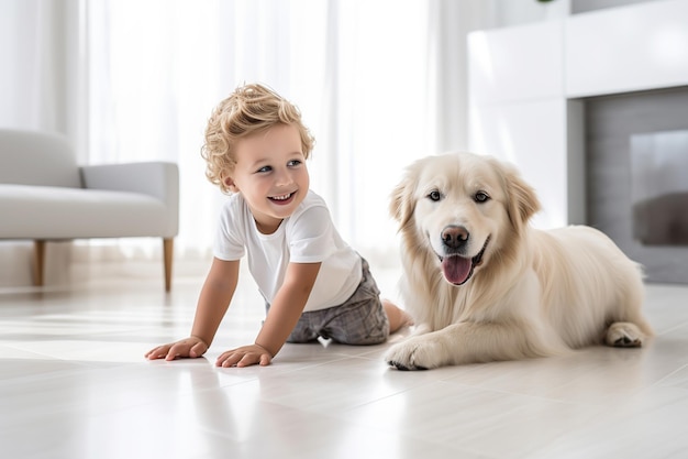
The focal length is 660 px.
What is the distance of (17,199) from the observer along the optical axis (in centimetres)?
312

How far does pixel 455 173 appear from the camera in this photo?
171 centimetres

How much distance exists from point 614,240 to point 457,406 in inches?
151

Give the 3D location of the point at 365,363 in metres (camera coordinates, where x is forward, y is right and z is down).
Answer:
(1.67, 0.05, 0.34)

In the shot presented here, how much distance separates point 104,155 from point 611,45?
138 inches

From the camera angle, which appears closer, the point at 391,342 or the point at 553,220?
the point at 391,342

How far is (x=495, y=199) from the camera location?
5.60ft

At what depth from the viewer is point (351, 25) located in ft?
18.1

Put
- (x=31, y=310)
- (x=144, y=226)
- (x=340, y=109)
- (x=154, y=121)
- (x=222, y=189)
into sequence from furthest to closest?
(x=340, y=109) > (x=154, y=121) > (x=144, y=226) > (x=31, y=310) > (x=222, y=189)

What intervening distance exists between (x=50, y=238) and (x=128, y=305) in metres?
0.65

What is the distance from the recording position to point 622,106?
464cm

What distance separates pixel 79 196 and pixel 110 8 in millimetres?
1516

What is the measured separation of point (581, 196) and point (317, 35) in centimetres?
240

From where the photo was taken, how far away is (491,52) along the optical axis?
5168 mm

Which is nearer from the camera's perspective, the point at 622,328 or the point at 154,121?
the point at 622,328

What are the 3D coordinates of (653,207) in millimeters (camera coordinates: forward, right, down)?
(4488, 2107, -150)

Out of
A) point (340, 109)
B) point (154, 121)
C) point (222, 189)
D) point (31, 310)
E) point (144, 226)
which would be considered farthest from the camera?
point (340, 109)

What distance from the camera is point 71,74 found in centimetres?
415

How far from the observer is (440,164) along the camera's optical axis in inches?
68.6

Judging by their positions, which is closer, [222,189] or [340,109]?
[222,189]

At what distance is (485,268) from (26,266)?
3.27m

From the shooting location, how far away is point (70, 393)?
135 cm

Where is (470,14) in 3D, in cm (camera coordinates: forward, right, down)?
(633, 122, -206)
